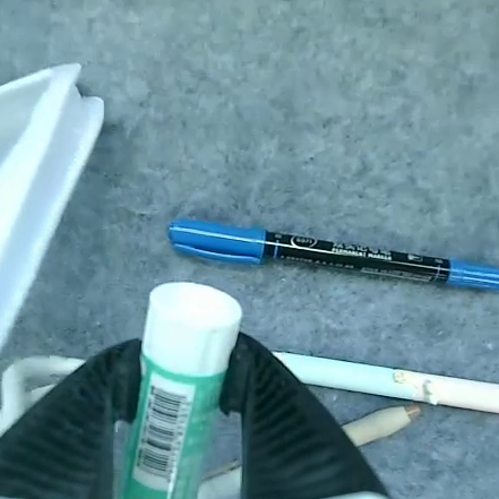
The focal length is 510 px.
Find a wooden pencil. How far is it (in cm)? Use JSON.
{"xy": [376, 424], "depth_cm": 22.1}
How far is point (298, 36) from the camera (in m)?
0.194
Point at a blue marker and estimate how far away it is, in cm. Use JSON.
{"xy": [342, 254], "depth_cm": 20.4}
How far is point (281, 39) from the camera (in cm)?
19.5
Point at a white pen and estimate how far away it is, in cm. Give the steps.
Pixel: (398, 384)
Edge pixels: (413, 401), (417, 372)
Size in the image = √((417 − 413)² + (401 − 372)²) = 29 px
Real size ≈ 1.2 cm
Distance from the camera = focal length × real size ÷ size in the image = 510 × 1.2 ÷ 29 = 21.1 cm
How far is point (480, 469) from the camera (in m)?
0.227
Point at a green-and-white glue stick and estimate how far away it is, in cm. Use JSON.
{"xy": [172, 427], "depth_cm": 11.9}
